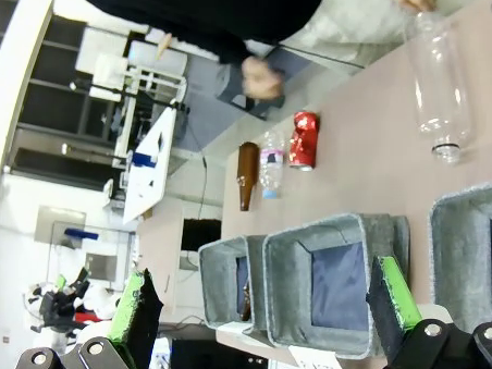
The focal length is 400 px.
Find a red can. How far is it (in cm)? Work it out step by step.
Location: (305, 139)
Endpoints: (301, 169), (306, 111)
Apparent span = √((306 − 301)² + (169 − 111)²) = 58 px
Physical span ≈ 12.8 cm
Depth = focal length × physical span ÷ apparent span = 400 × 12.8 ÷ 58 = 88.3 cm
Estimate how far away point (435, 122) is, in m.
0.577
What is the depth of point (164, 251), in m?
2.142
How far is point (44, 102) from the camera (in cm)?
565.5
